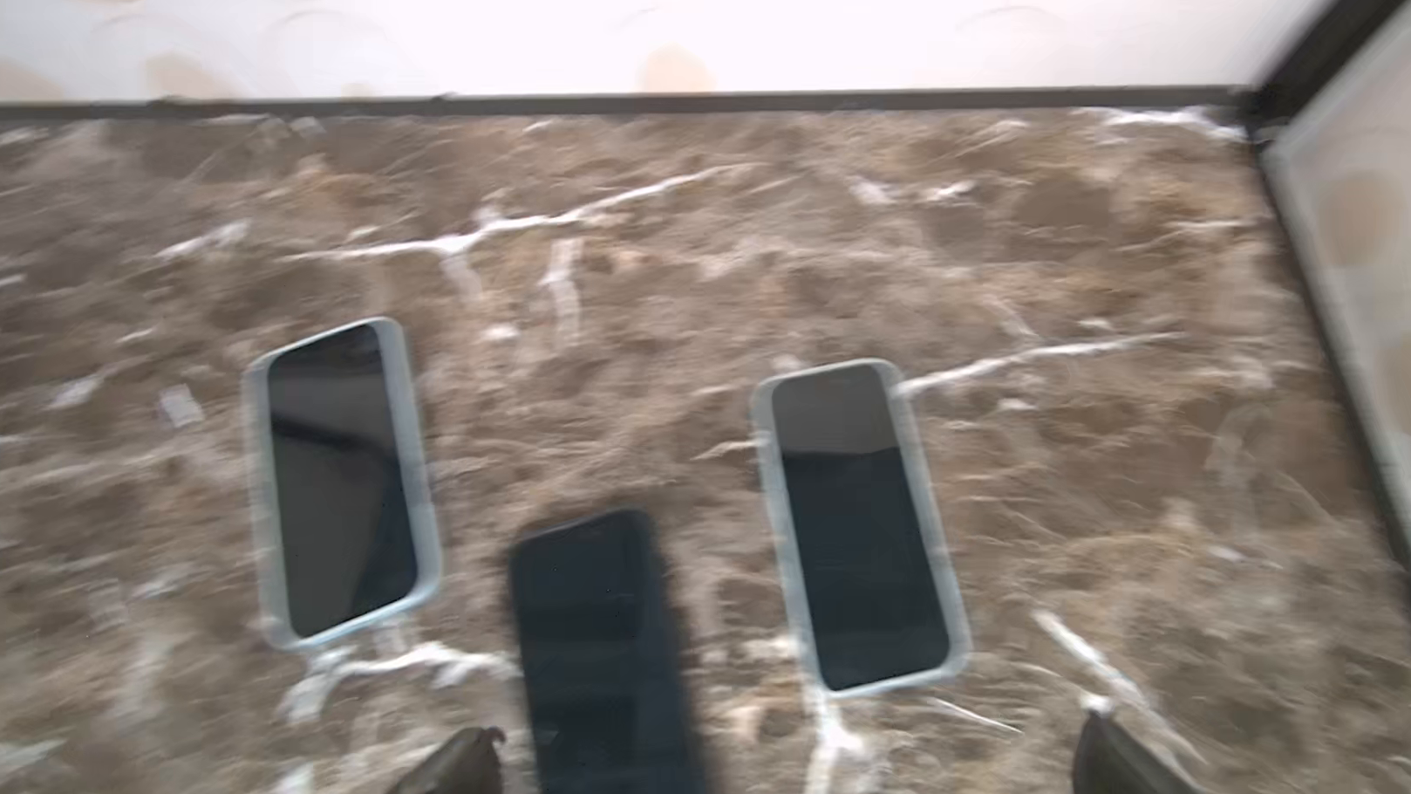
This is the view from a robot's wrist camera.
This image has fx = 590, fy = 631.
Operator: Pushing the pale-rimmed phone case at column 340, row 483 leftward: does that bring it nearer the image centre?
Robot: No.
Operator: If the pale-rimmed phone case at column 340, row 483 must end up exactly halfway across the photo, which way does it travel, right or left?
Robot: Right.
